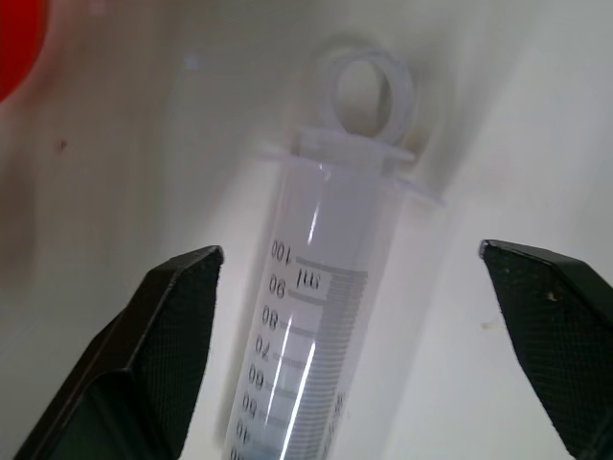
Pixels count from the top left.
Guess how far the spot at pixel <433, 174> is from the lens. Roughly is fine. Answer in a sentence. It's roughly 12 cm from the lens.
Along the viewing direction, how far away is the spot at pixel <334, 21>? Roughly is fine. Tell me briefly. Maybe 12 cm.
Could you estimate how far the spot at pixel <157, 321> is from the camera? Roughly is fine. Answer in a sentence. The depth is 6 cm.
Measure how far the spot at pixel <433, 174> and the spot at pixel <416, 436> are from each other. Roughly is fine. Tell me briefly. ~10 cm
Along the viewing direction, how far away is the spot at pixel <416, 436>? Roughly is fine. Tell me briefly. Approximately 14 cm.
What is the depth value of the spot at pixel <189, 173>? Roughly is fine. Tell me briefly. Looks like 13 cm.
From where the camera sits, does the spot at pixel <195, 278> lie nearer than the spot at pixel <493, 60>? yes
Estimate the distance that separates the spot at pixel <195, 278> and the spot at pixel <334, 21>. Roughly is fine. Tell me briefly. approx 9 cm
